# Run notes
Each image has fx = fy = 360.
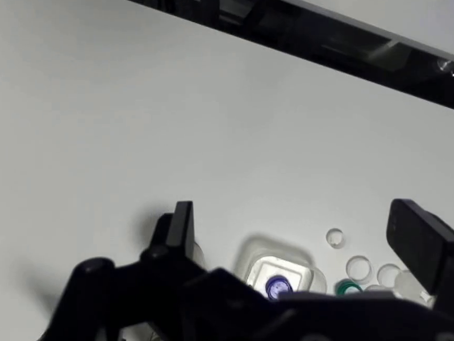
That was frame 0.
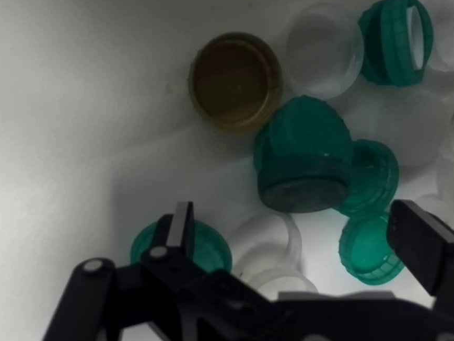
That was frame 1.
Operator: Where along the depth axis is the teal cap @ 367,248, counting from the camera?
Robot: Roughly 19.7 centimetres.
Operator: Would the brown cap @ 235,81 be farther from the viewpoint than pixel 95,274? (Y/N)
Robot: Y
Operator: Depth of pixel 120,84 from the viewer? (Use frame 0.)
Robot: It's 54.2 centimetres away.
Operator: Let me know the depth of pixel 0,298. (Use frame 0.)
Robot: About 54.2 centimetres from the camera.
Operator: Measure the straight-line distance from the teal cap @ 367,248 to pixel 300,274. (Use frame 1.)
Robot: 4.7 centimetres or so.
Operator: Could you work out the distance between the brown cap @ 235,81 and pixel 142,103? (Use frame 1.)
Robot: approx 4.0 centimetres
